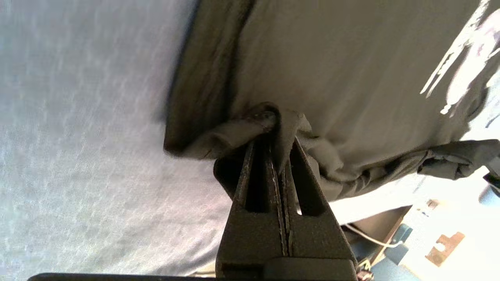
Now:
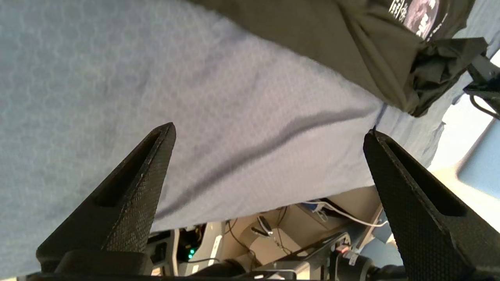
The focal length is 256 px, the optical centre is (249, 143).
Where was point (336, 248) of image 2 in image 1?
[357, 274]
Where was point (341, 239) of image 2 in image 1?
[362, 264]
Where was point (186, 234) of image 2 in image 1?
hidden
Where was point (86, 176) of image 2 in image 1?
[134, 221]
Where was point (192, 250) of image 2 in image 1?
hidden
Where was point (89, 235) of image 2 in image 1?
on the gripper
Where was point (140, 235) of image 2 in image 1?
on the gripper
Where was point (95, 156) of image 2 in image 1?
[148, 200]
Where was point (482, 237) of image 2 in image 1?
on the gripper
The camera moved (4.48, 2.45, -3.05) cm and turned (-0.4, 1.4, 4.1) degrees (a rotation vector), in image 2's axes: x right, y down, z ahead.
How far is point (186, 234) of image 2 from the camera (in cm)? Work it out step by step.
Match in image 1: hidden, so can't triangulate
Estimated depth ≈ 83.2 cm
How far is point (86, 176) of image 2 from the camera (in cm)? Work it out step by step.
Match in image 1: (134, 221)
Lens distortion: small
Without the rotation = (134, 221) rotated by (0.4, -1.4, -4.1) degrees = (133, 228)
Parallax in y = 228 - 176 = 52 px
Pixels from centre = 228 - 143 = 85 px
Depth = (focal length · move down - pixels from centre · move ahead) / parallax = (256 · 2.45 - 85 · (-3.05)) / 52 = (627.2 - (-259.25)) / 52 = 886.45 / 52 = 17.0 cm
